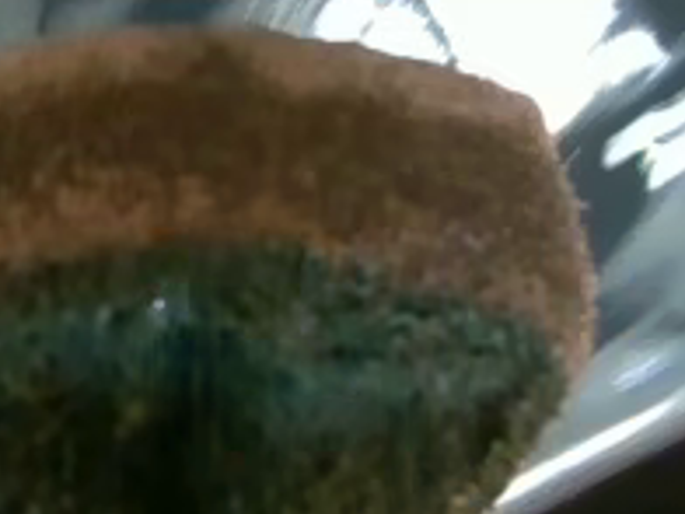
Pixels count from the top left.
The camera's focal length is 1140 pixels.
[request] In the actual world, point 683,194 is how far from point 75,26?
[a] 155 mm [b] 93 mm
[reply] [b] 93 mm
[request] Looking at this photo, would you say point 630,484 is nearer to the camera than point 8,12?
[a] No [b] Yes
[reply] [a] No
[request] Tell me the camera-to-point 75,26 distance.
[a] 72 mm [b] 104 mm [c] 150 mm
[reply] [c] 150 mm
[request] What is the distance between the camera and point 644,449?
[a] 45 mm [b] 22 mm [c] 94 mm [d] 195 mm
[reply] [d] 195 mm
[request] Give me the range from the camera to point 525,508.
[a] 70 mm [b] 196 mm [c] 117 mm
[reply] [b] 196 mm
